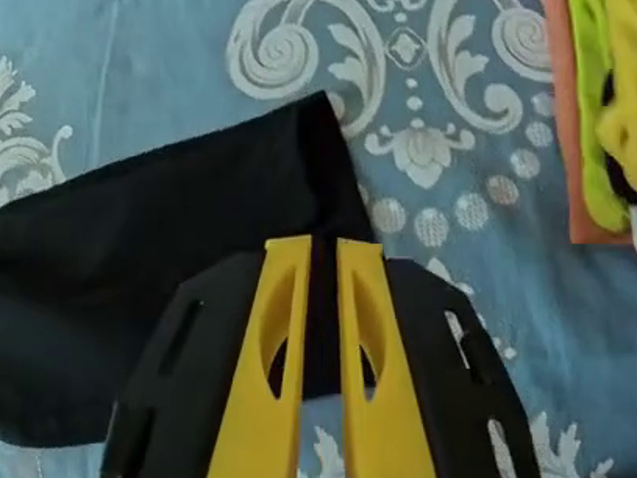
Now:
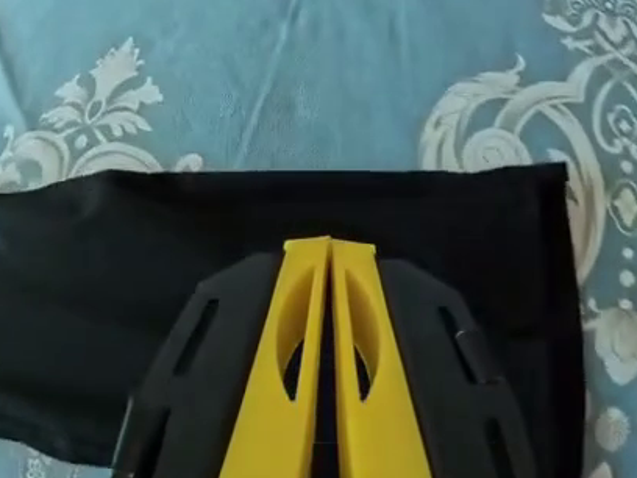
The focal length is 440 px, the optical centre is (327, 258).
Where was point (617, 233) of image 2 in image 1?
[398, 71]
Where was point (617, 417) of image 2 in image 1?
[433, 216]
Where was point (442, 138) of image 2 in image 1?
[242, 46]
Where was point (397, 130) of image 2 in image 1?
[208, 54]
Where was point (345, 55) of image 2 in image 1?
[162, 11]
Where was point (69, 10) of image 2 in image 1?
out of view
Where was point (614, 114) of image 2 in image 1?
out of view
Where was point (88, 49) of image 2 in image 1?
out of view
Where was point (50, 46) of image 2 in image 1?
out of view
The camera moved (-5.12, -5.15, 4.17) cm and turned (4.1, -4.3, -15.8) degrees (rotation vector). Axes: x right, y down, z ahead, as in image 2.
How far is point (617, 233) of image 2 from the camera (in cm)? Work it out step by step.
Match in image 1: (398, 71)
Lens distortion: too large to triangulate
Estimated depth ≈ 16.4 cm
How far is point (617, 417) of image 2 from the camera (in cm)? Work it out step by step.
Match in image 1: (433, 216)
Lens distortion: too large to triangulate
Estimated depth ≈ 14.4 cm
